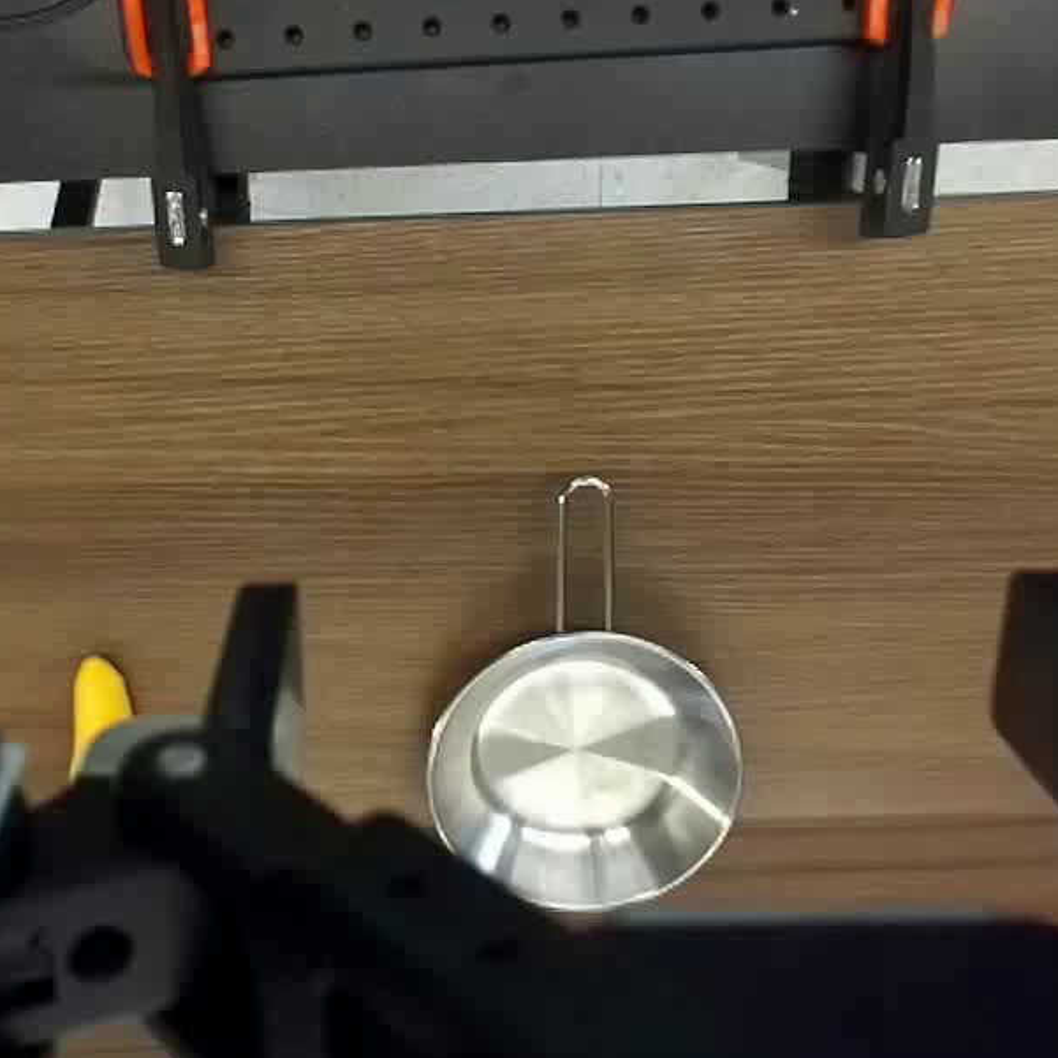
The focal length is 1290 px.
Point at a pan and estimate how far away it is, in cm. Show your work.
Pixel: (587, 756)
Endpoints: (500, 655), (744, 784)
Apparent span = √((744 - 500)² + (784 - 655)²) = 276 px
Actual span ≈ 12.0 cm
Distance = focal length × actual span / apparent span = 1290 × 12.0 / 276 = 56.1 cm
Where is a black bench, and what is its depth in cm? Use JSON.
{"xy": [541, 117], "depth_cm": 49.0}
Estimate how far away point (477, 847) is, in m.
0.59
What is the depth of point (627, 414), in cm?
53.1
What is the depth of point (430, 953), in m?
0.08
